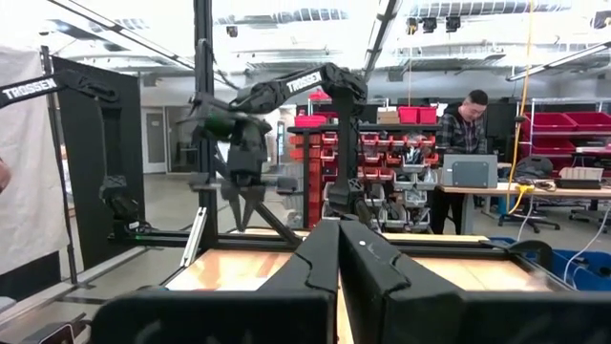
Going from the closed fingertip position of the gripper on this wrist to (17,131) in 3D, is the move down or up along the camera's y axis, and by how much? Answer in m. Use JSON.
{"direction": "up", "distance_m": 0.297}

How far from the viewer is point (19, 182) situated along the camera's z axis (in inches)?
81.16

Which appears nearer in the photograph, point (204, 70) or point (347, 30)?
point (204, 70)

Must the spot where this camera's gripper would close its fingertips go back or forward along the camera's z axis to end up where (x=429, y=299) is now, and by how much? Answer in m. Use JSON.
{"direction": "back", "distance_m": 0.065}

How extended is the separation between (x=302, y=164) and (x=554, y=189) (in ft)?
5.928

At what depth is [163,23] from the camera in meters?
3.778

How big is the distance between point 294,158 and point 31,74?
201.1 centimetres

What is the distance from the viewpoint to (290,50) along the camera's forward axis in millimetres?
4542

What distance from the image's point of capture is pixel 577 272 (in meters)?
2.107

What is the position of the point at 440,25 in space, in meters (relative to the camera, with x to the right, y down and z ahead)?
(1.705, -1.896, 3.940)

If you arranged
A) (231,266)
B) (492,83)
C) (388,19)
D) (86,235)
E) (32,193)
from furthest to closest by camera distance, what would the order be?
1. (492,83)
2. (388,19)
3. (86,235)
4. (32,193)
5. (231,266)

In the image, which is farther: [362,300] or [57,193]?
[57,193]

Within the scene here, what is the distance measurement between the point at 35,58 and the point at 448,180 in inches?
121.92

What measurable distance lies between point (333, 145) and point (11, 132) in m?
2.179

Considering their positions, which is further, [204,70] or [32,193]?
[32,193]

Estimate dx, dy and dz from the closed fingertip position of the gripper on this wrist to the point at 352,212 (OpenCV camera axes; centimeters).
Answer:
(9.5, 7.5, 62.0)

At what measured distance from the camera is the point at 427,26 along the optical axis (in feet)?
12.141

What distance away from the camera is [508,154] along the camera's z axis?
3.685m

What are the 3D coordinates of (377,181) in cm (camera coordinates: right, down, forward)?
(49.7, 5.7, 220.5)

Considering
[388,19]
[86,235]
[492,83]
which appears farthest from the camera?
[492,83]

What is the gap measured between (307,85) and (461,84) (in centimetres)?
481.2

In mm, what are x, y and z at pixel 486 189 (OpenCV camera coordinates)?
(1189, 111, 2045)

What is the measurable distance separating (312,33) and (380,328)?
465.2 cm

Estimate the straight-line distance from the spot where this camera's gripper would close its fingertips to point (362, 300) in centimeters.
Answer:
3.7

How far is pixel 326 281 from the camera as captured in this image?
6.2cm

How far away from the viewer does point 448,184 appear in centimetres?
215.8

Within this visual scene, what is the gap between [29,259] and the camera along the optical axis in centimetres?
214.6
